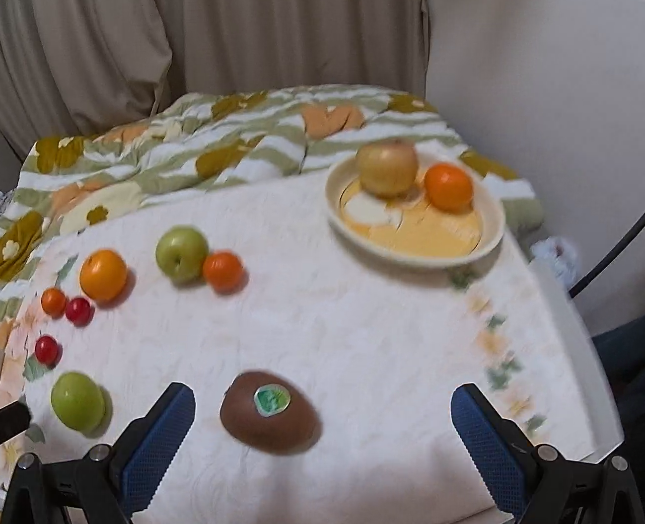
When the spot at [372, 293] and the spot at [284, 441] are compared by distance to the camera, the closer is the spot at [284, 441].
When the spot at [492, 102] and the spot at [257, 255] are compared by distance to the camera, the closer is the spot at [257, 255].
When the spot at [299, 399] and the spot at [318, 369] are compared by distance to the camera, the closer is the spot at [299, 399].
